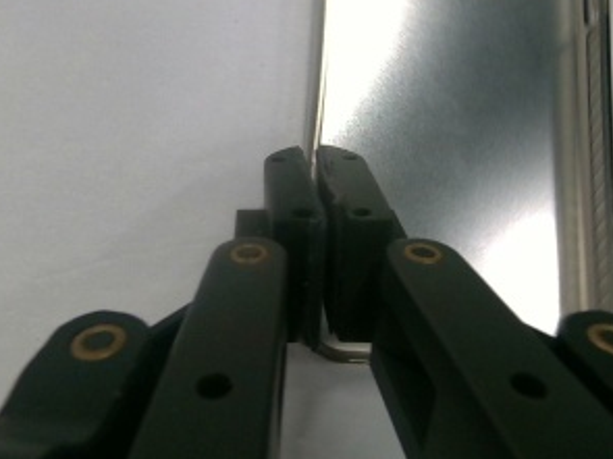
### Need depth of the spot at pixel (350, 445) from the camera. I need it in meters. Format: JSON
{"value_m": 0.106}

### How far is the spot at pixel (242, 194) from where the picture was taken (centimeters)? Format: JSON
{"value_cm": 10.9}

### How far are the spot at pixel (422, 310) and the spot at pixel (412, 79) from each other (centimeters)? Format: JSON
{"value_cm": 7.9}

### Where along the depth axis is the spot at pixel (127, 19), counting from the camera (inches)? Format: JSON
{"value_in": 4.3}

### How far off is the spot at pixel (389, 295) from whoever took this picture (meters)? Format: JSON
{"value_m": 0.076}

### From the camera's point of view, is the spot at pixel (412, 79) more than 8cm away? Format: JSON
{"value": true}

